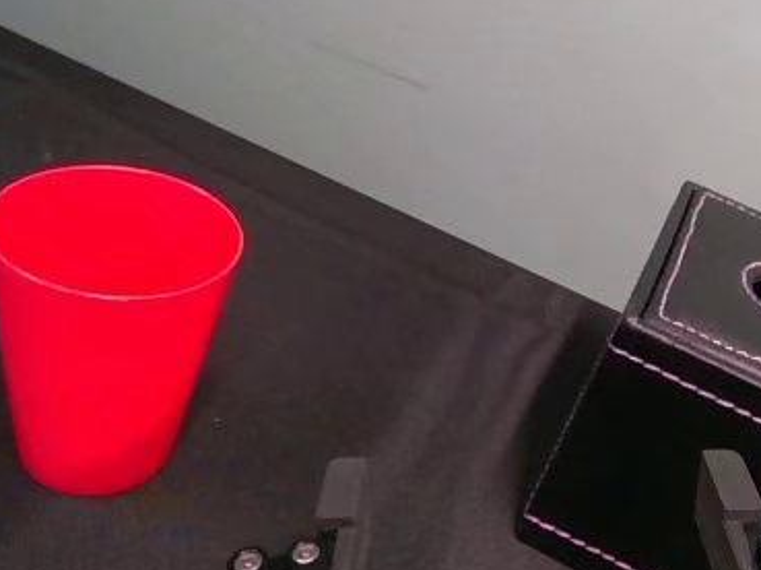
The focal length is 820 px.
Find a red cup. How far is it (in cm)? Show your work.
Pixel: (114, 259)
Edge pixels: (101, 165), (151, 475)
Span in pixels = √((151 − 101)² + (475 − 165)²) = 314 px
Physical span ≈ 9.3 cm
Distance = focal length × physical span ÷ span in pixels = 820 × 9.3 ÷ 314 = 24.3 cm
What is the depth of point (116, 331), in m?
0.196
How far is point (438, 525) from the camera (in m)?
0.268
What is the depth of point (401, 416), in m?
0.306
